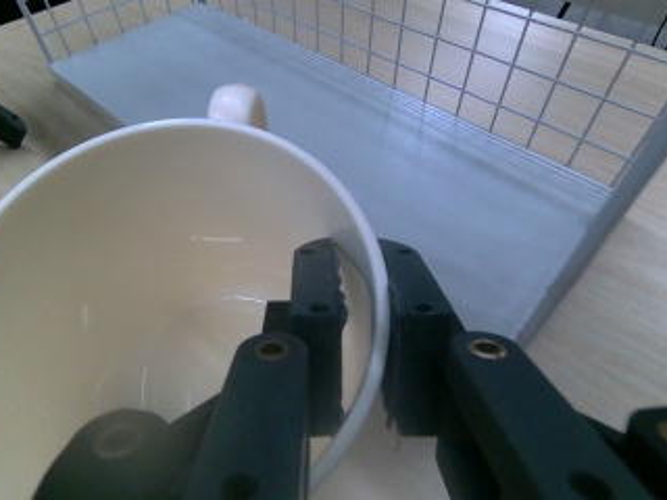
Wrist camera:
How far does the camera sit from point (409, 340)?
approx. 7.9 cm
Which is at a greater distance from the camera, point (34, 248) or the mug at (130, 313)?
the mug at (130, 313)
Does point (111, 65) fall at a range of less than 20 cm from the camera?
no
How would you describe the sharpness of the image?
Somewhat soft and grainy
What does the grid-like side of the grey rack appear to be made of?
Metal wire
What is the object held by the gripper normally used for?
It is normally used for holding beverages for drinking.
